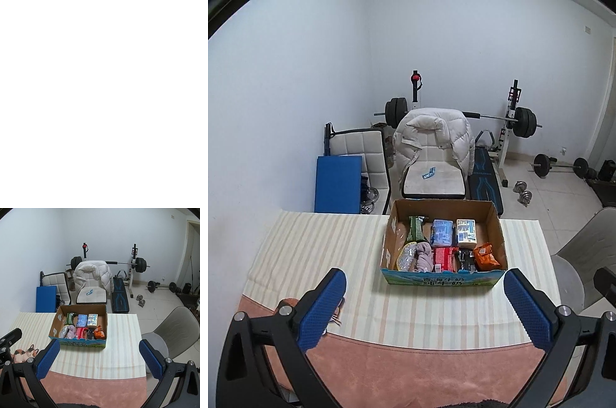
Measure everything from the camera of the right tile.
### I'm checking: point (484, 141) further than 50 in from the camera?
yes

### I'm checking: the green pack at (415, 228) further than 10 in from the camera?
yes

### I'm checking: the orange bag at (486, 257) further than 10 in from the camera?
yes

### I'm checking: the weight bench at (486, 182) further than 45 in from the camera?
yes

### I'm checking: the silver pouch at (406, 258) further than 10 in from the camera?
yes

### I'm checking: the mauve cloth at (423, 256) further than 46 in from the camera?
no

